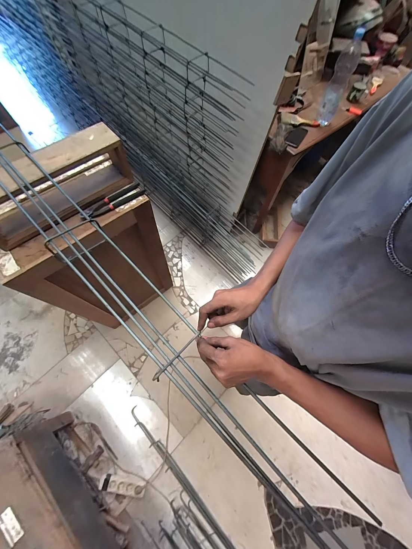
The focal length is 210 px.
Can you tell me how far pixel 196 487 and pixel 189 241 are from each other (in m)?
1.564

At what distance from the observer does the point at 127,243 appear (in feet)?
2.755

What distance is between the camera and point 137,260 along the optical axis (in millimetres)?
986

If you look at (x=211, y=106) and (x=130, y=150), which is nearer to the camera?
(x=211, y=106)

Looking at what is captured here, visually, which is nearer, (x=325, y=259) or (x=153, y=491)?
(x=325, y=259)

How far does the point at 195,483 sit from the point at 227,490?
0.594ft

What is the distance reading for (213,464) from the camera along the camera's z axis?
1.186 metres

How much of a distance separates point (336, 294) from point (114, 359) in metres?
1.430

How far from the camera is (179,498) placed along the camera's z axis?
1.126 metres

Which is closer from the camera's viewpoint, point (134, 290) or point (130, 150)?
point (134, 290)

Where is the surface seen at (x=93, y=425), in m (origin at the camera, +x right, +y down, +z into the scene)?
(-0.664, 0.888, 1.227)

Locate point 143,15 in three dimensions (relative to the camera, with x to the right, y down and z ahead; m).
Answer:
(-0.275, -1.139, 0.916)

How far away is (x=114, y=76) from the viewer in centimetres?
141.0

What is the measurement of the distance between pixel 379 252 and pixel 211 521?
1595 mm

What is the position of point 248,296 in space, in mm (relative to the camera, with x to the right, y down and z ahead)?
(81, 43, 400)

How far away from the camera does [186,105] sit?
0.984 metres

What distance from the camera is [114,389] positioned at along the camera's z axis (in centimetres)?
129.0

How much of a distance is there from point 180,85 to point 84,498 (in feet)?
6.438

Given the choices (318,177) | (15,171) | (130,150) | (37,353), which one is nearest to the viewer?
(318,177)

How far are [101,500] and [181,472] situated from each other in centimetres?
41.8

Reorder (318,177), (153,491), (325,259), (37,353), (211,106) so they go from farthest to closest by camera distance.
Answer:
1. (37,353)
2. (153,491)
3. (211,106)
4. (318,177)
5. (325,259)

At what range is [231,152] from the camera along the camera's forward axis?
3.545 ft

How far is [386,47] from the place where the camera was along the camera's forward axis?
1332 millimetres
